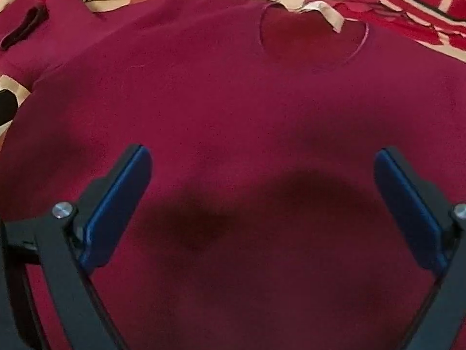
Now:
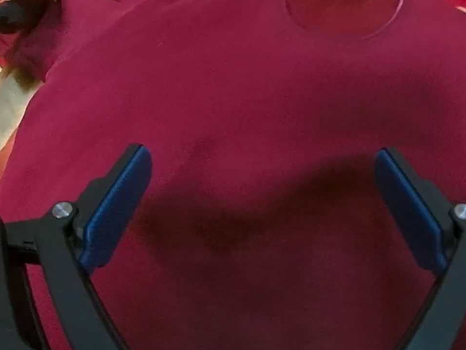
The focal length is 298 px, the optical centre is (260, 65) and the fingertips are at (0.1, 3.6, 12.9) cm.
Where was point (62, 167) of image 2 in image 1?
[48, 171]
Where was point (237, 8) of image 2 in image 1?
[215, 36]
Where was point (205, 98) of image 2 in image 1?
[186, 115]
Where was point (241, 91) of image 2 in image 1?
[218, 110]
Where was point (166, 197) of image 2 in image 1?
[153, 200]
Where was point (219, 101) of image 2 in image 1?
[198, 118]
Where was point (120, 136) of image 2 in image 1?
[106, 145]
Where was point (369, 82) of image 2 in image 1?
[333, 107]
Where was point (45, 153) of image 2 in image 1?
[32, 157]
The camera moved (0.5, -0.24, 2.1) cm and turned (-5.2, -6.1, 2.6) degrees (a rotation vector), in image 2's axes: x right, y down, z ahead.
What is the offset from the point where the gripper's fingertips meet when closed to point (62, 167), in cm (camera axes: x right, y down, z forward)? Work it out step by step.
In image 1: (48, 171)
Lens distortion: too large to triangulate
Depth ~ 14.4 cm
Right of the camera ~ -12.1 cm
Down from the camera ~ 6.2 cm
From the fingertips = (right, down, depth) - fingertips = (-12.1, 6.2, 14.4) - (0.1, 3.6, 12.9) = (-12.2, 2.6, 1.5) cm
Between the fingers? no
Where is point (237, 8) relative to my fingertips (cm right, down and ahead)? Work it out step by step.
In image 1: (215, 36)
Lens distortion: small
With the camera's turn undone = (215, 36) rotated by (5.2, 6.1, -2.6) degrees = (245, 10)
Parallax in x = 245 - 237 = 8 px, too small to triangulate
Depth ~ 22.9 cm
Right of the camera = (x - centre x) * depth / focal length = (237 - 260) * 22.9 / 298 = -1.8 cm
Down from the camera = (y - centre y) * depth / focal length = (8 - 65) * 22.9 / 298 = -4.4 cm
From the fingertips = (right, down, depth) - fingertips = (-1.8, -4.4, 22.9) - (0.1, 3.6, 12.9) = (-1.9, -8.0, 10.0) cm
Between the fingers? no
